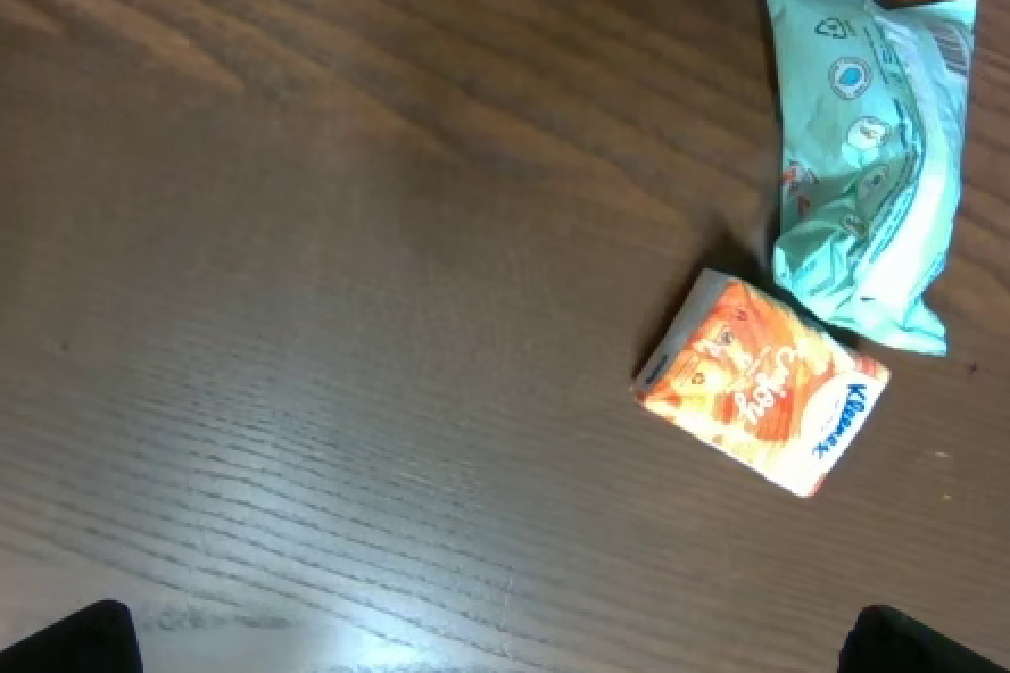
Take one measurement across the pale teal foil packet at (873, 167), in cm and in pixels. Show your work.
Actual size ~ 5.6 cm
Opposite edges: (782, 160), (961, 175)
Apparent size = sqrt((961 - 782)**2 + (175 - 160)**2) = 180 px
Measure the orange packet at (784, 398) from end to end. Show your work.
Actual size ~ 7.4 cm
Opposite edges: (669, 329), (852, 439)
Apparent size = sqrt((852 - 669)**2 + (439 - 329)**2) = 214 px
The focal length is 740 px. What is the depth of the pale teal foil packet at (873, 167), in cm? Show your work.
Depth = focal length * actual size / apparent size = 740 * 5.6 / 180 = 23.0 cm
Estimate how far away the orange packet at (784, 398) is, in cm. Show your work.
Depth = focal length * actual size / apparent size = 740 * 7.4 / 214 = 25.6 cm
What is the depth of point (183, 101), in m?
0.247
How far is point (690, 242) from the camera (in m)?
0.268
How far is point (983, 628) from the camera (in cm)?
30.4
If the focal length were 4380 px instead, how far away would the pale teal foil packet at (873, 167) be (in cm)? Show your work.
Depth = focal length * actual size / apparent size = 4380 * 5.6 / 180 = 136.3 cm
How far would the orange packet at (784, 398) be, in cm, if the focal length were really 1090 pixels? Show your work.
Depth = focal length * actual size / apparent size = 1090 * 7.4 / 214 = 37.7 cm
